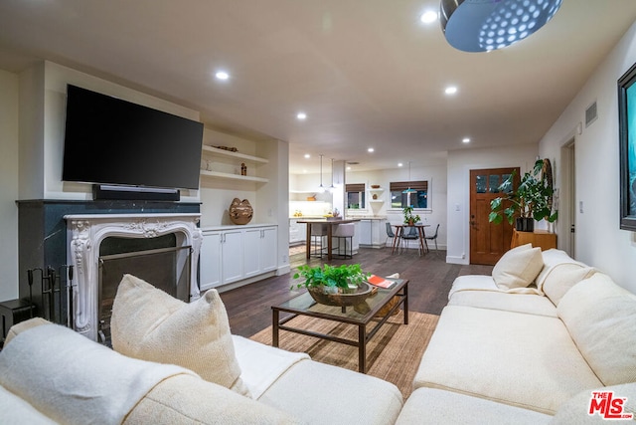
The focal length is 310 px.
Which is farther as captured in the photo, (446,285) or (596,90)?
(446,285)

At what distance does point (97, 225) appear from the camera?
2.89m

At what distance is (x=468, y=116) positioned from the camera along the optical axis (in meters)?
4.19

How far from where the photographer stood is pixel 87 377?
0.67 meters

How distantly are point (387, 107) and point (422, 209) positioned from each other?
19.8 ft

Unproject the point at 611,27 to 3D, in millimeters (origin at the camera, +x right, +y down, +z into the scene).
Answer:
(2020, -1272, 2141)

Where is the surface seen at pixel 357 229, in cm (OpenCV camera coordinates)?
(118, 51, 933)

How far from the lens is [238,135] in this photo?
17.2ft

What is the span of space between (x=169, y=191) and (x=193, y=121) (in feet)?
2.86

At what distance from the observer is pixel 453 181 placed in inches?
257

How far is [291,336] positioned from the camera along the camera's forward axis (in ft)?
9.13

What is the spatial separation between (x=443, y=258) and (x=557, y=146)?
3.63 meters

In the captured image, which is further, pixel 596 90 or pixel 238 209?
pixel 238 209

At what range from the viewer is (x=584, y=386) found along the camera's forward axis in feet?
4.16

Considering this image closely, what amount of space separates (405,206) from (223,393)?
30.8ft

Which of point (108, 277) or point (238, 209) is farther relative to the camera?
point (238, 209)

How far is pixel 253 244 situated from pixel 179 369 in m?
4.24

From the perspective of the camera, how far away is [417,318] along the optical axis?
3.29m

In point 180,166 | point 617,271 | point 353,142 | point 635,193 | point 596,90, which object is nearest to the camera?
point 635,193

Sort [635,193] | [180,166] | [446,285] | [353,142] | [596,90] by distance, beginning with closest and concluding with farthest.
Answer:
[635,193]
[596,90]
[180,166]
[446,285]
[353,142]

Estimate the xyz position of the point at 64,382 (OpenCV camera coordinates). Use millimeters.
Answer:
(-559, 374, 685)

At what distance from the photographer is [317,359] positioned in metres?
2.40

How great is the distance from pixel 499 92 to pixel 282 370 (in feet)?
11.4
